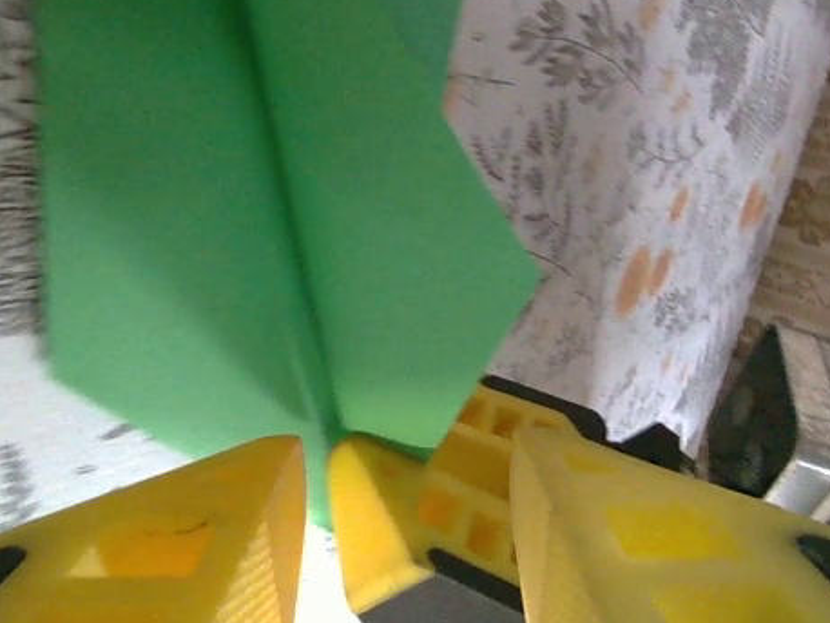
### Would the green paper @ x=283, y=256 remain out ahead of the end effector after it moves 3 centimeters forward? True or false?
true

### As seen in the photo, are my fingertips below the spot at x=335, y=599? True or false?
False.

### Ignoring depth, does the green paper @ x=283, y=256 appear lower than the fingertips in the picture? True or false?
False.

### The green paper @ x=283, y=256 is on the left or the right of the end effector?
To reach the green paper @ x=283, y=256, the hand has to go left.

